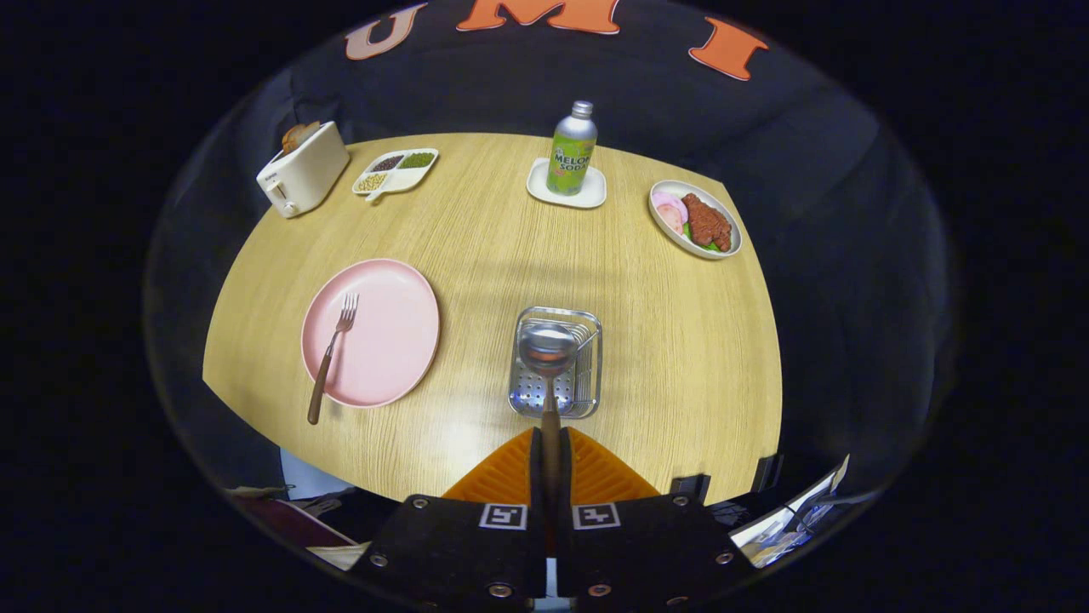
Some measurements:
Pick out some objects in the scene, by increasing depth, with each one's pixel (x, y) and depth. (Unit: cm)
- green soda bottle: [575, 136]; 29.5 cm
- pink plate: [390, 344]; 29.6 cm
- fork with brown handle: [348, 312]; 29.9 cm
- white divided dish: [397, 179]; 38.8 cm
- white divided dish: [592, 193]; 42.8 cm

